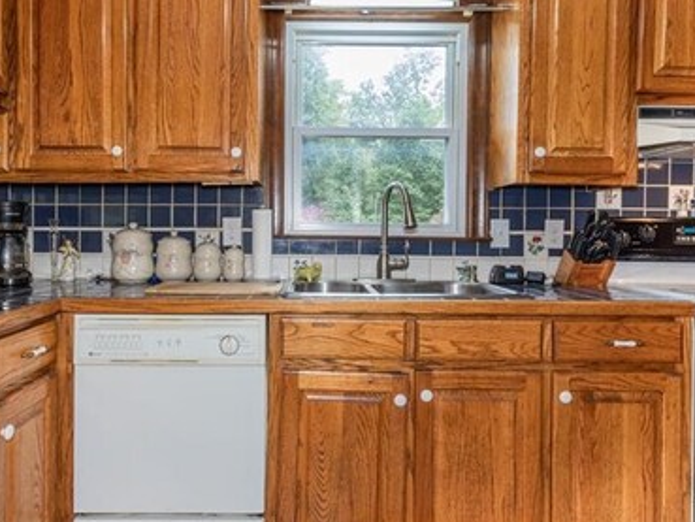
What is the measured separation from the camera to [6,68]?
223 cm

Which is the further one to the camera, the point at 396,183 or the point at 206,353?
the point at 396,183

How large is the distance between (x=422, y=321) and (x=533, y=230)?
0.91 meters

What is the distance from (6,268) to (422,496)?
1.60m

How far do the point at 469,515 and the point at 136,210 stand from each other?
5.53ft

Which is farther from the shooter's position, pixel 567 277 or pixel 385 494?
pixel 567 277

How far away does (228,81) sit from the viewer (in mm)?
2305

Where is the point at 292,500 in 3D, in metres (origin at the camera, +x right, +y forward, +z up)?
(-0.18, 2.09, -0.75)

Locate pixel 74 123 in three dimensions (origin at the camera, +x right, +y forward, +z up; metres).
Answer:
(-0.97, 2.28, 0.49)

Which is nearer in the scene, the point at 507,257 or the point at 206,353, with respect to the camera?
the point at 206,353

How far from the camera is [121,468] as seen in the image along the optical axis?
80.4 inches

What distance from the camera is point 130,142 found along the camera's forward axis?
230 cm

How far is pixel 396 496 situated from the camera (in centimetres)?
210

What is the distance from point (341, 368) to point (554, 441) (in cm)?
69

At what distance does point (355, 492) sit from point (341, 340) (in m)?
0.48

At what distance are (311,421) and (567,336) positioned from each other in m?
0.84

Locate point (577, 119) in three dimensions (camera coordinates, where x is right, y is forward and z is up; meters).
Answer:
(0.80, 2.40, 0.50)

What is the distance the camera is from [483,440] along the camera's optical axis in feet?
6.95

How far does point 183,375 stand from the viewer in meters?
2.05

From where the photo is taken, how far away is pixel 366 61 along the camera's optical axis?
2.80 metres

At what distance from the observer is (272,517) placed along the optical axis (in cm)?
209
